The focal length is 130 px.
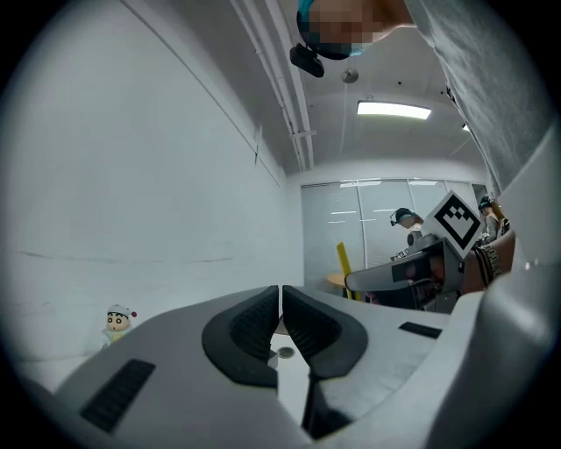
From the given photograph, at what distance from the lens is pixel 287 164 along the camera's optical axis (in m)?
2.684

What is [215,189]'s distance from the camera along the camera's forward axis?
77.0cm

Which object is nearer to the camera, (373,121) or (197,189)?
(197,189)

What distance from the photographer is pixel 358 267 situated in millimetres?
1926

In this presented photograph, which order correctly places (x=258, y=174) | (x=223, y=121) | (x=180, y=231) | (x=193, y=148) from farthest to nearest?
(x=258, y=174)
(x=223, y=121)
(x=193, y=148)
(x=180, y=231)

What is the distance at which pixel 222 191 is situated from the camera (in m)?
0.833

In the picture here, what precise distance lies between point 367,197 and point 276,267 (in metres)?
1.968

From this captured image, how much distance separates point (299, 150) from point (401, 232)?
7.357 ft

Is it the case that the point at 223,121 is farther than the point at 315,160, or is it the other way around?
the point at 315,160

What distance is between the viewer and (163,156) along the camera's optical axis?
43.4 centimetres

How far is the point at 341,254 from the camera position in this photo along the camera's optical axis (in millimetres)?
181

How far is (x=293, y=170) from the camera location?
2.619 meters

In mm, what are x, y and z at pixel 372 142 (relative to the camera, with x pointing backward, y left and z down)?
(-2191, -1971, -1735)

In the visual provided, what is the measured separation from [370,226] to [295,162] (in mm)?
1917

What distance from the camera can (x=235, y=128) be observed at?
0.957 meters

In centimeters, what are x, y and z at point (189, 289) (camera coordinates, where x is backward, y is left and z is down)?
(-53.9, 44.3, 32.3)

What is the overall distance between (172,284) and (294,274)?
1.943 metres
